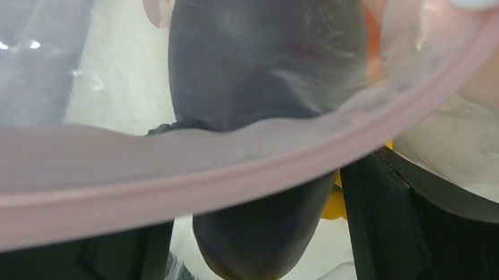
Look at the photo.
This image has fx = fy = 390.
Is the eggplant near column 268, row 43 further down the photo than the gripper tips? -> No.
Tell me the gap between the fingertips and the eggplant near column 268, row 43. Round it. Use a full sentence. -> The distance separating the eggplant near column 268, row 43 from the fingertips is 5 cm.
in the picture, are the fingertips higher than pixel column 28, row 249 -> Yes.
